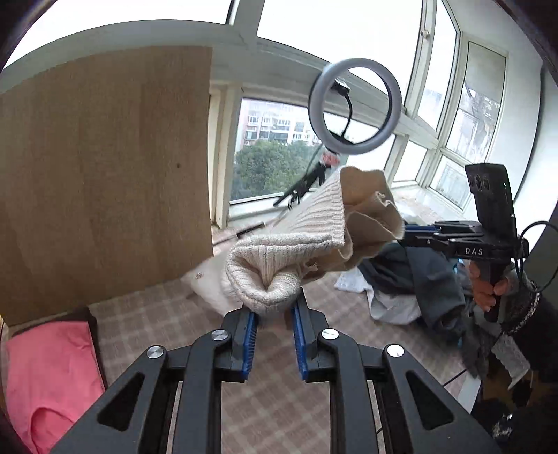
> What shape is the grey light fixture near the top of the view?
It is shaped like a round ring with an open centre.
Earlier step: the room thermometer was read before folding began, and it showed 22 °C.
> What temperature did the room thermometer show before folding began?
22 °C
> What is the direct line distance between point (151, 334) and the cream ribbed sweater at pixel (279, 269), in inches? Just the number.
10.6
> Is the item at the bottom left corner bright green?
No, it's pink.
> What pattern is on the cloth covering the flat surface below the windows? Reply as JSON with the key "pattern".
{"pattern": "checked"}
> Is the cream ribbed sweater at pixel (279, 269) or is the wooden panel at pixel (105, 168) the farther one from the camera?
wooden panel
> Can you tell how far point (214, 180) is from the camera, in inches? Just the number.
18.2
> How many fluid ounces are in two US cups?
Two US cups contain 16 US fluid ounces.
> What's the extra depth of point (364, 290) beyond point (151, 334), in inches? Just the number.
6.2
